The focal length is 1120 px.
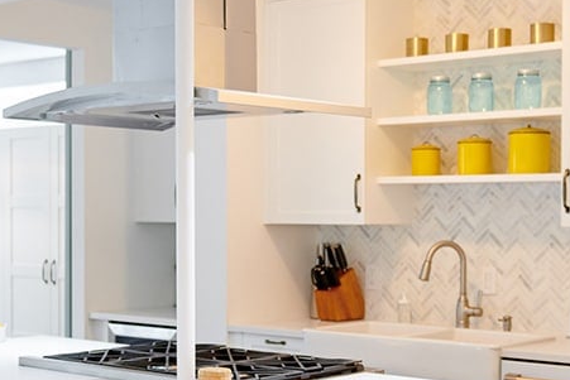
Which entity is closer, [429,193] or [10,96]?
[429,193]

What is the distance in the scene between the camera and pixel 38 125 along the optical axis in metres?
7.46

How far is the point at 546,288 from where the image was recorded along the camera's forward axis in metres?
4.71

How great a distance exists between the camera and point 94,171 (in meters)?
5.73

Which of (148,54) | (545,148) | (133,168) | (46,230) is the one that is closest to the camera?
(148,54)

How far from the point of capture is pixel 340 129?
488cm

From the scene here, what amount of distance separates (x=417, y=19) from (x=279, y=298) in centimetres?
141

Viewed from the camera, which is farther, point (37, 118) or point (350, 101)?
point (350, 101)

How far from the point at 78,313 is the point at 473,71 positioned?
7.55ft

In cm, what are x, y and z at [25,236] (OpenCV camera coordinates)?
(-172, 31, 737)

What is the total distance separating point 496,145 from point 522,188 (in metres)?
0.22

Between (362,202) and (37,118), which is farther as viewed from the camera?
(362,202)

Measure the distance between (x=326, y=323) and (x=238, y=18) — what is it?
2.19m

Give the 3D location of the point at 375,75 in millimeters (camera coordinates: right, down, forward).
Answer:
(389, -491, 4846)

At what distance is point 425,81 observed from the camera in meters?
5.04

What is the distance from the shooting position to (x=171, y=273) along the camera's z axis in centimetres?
606

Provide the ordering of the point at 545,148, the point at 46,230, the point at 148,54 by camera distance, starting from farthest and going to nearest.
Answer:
the point at 46,230 > the point at 545,148 > the point at 148,54

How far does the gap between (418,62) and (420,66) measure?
0.12 meters

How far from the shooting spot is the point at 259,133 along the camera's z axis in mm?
5102

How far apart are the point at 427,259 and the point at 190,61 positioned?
2004 millimetres

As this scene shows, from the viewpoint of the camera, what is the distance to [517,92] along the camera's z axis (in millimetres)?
4560

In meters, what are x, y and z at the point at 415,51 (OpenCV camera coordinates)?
(0.56, -0.59, 4.85)

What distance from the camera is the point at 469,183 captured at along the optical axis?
491cm
